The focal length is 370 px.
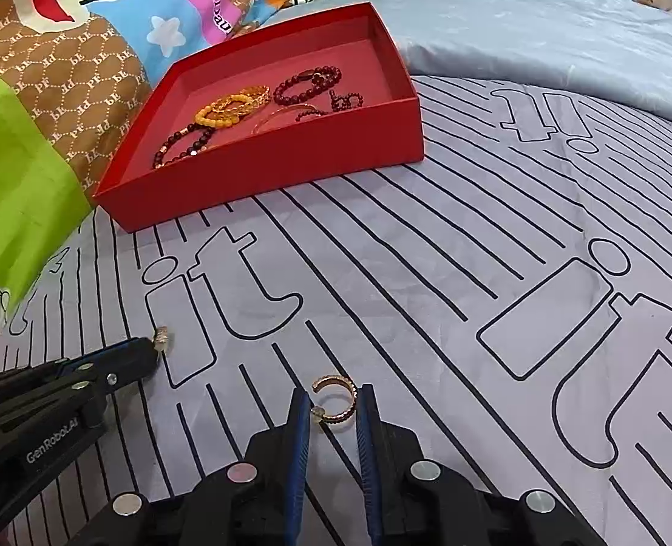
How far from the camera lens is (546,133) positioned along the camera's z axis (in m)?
0.246

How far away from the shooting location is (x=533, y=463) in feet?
0.361

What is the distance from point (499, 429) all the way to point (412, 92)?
0.188m

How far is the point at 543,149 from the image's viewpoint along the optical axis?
232 mm

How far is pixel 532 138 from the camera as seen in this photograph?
244 millimetres

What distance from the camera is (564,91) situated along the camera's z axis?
0.287m

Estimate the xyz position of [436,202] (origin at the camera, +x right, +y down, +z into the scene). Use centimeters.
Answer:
(5.8, -4.1, 21.1)

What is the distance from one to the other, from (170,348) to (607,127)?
0.363 meters

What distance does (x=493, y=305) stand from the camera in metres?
0.158

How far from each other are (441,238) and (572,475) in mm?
130

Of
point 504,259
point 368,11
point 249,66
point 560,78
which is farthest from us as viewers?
point 249,66

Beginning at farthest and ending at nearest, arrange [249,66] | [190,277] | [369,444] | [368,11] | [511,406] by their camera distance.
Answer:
[249,66] → [368,11] → [190,277] → [511,406] → [369,444]

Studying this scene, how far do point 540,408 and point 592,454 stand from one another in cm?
3.0

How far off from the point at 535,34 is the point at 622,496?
18.50 inches

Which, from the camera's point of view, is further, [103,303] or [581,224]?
[103,303]

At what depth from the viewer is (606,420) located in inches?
4.37

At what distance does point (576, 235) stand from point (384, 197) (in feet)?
0.376

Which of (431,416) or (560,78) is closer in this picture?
(431,416)

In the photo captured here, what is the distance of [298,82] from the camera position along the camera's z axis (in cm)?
34.4

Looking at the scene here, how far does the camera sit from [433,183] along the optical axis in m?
0.223

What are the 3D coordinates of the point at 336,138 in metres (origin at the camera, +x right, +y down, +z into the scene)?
(0.000, -0.083, 0.222)

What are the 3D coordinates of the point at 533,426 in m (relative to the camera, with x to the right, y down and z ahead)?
(0.075, 0.056, 0.119)

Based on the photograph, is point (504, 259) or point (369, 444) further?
point (504, 259)
